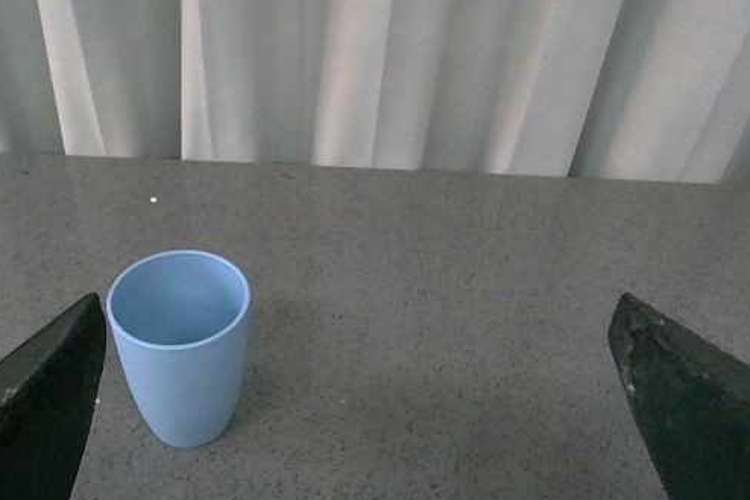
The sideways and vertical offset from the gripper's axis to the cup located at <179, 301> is 0.082 m left and 0.187 m down.
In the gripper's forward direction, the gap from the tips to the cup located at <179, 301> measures 0.222 m.
